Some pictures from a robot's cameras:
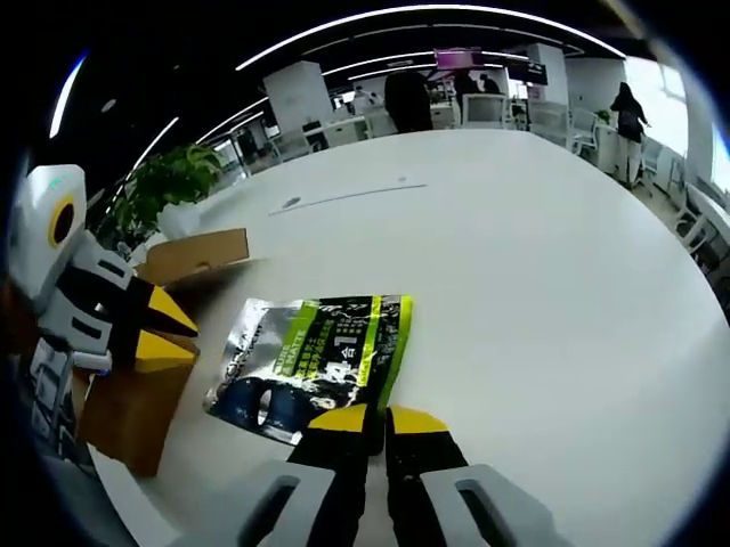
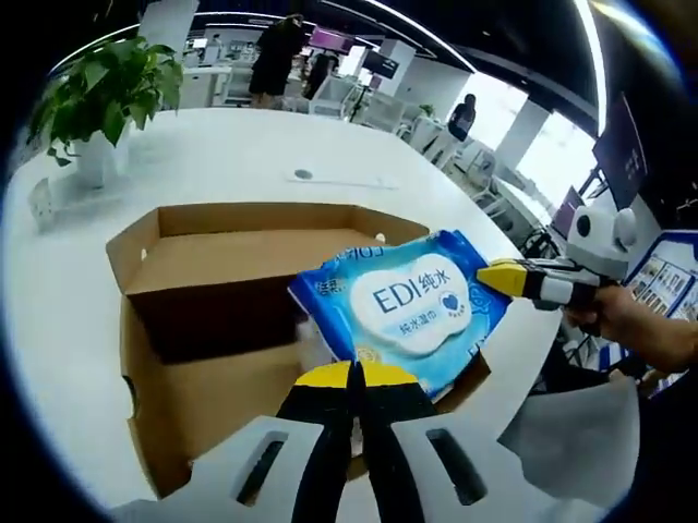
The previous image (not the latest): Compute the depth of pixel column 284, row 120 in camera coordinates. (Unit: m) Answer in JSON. {"answer_m": 3.965}
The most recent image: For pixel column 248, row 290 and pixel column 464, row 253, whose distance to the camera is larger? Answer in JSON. {"answer": "pixel column 464, row 253"}
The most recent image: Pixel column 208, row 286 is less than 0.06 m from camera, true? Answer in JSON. {"answer": false}
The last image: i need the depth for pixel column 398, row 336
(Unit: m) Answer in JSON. {"answer_m": 0.141}
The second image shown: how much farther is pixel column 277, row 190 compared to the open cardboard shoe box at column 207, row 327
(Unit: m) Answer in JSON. {"answer_m": 0.233}
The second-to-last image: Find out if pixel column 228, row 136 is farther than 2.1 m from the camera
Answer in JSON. {"answer": true}
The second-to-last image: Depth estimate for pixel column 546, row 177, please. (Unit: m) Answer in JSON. {"answer_m": 0.302}
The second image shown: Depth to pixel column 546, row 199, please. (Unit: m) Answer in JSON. {"answer_m": 3.256}
